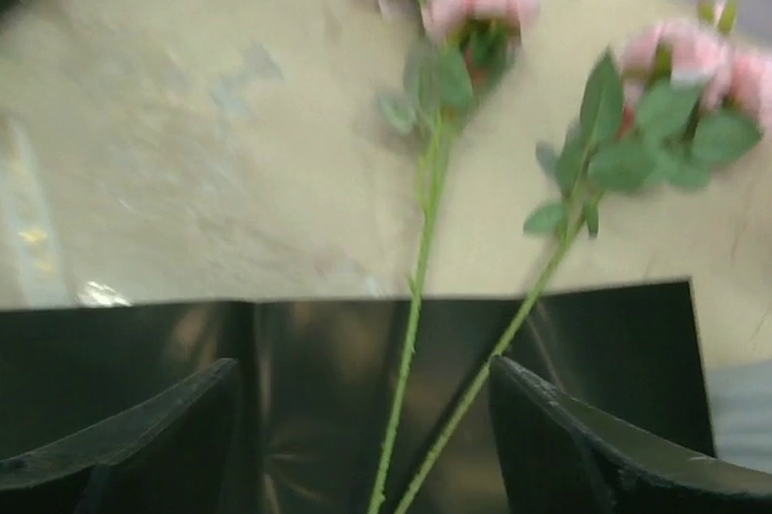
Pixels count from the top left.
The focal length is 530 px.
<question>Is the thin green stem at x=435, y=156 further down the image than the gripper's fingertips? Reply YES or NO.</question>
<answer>NO</answer>
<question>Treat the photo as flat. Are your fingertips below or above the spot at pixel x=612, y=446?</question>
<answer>Above</answer>
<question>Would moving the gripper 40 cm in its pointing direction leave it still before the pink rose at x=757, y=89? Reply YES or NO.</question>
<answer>NO</answer>
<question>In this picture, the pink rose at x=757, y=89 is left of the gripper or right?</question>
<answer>Right</answer>
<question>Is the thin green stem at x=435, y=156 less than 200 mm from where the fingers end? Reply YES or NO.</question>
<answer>NO</answer>
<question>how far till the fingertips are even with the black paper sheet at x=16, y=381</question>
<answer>~6.4 cm</answer>
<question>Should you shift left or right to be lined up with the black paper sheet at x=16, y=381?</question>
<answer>Left</answer>
